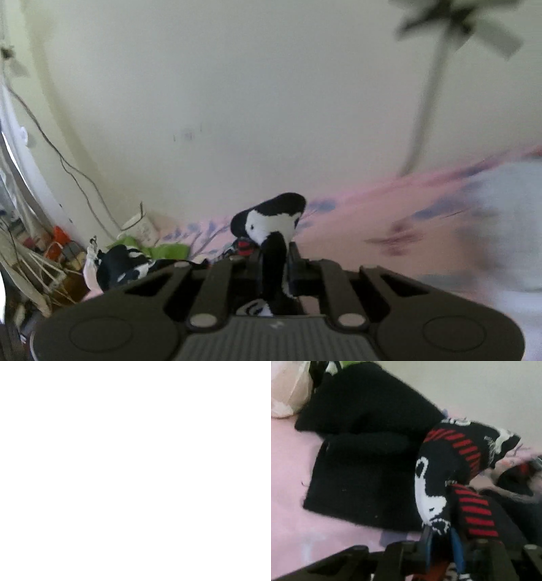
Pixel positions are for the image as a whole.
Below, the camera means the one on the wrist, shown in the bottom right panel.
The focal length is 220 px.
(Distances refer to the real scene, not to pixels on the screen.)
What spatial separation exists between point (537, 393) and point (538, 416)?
0.060 metres

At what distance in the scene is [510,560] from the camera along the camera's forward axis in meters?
0.074

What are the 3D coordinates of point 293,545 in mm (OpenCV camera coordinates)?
(-105, 64, 175)

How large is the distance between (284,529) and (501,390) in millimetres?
484

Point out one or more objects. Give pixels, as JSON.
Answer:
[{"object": "pale plastic bag", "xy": [282, 385]}, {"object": "plain black garment", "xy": [368, 459]}]

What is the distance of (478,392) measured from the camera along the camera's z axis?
467 millimetres

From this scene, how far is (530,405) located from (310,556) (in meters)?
0.517

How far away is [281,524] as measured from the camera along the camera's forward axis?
0.606 feet

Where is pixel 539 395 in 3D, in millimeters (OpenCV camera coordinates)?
(299, -181, 424)

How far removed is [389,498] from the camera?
22.5cm

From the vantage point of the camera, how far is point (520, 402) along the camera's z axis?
45.0cm

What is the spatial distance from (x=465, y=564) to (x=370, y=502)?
0.475 ft

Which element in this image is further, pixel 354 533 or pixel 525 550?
pixel 354 533

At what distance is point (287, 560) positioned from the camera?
0.163 meters

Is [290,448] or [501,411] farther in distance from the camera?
[501,411]

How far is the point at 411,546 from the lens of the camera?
0.100 metres

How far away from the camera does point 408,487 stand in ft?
0.769
